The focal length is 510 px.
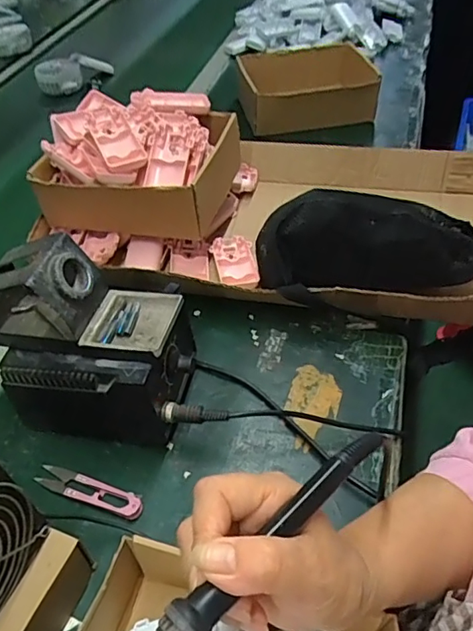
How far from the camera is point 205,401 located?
0.506m

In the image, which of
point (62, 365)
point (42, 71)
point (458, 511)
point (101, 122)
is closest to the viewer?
point (458, 511)

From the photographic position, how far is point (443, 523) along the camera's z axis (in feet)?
1.015

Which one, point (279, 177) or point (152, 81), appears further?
point (152, 81)

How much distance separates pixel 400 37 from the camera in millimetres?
1235

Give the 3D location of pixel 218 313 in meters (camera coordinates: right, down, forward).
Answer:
(-0.021, 0.000, 0.595)

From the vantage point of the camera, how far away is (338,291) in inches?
21.33

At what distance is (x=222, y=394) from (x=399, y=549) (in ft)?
0.825

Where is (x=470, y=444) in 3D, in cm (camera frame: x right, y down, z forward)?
(17.0, 9.5, 37.0)

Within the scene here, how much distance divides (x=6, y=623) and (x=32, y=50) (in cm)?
134.5

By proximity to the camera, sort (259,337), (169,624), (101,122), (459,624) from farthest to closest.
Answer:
1. (101,122)
2. (259,337)
3. (459,624)
4. (169,624)

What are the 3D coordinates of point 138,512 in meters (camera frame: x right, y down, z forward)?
(-0.082, 0.164, 0.408)

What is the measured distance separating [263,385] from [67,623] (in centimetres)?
26.9

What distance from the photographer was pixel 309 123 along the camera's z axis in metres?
0.910

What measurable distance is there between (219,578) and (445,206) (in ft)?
2.214

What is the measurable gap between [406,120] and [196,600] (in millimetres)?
916

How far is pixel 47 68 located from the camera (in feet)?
3.599

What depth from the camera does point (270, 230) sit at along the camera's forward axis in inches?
23.74

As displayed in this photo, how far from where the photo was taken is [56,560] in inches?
13.24

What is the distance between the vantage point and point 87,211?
2.052 ft

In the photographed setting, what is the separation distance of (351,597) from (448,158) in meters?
0.633

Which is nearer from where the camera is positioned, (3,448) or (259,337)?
(3,448)

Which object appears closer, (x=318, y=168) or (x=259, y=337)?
(x=259, y=337)
